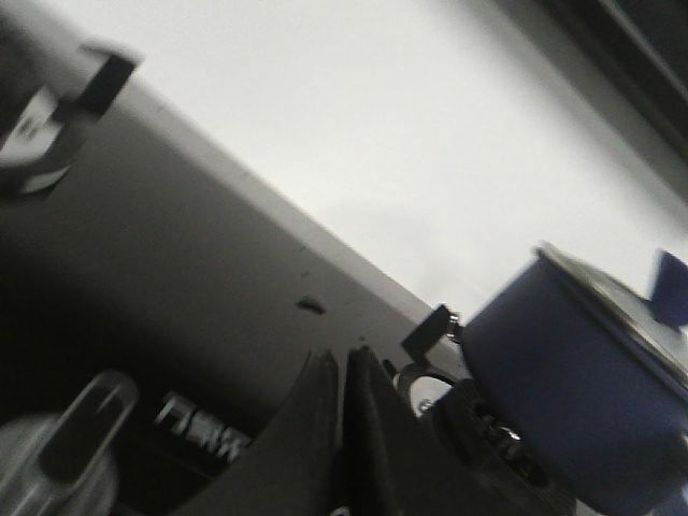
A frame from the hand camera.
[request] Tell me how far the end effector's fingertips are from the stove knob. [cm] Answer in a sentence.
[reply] From the fingertips, the distance to the stove knob comes to 12.8 centimeters.
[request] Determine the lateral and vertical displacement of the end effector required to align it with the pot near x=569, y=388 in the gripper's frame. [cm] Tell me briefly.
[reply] Shift 12.4 centimeters right and 10.6 centimeters down.
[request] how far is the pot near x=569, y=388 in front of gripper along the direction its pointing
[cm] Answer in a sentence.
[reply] Along where the gripper points, the separation between its tips and the pot is 14.2 centimeters.
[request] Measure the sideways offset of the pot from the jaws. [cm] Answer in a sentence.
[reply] Taken left-right from the claw, the pot is located 12.4 centimeters right.
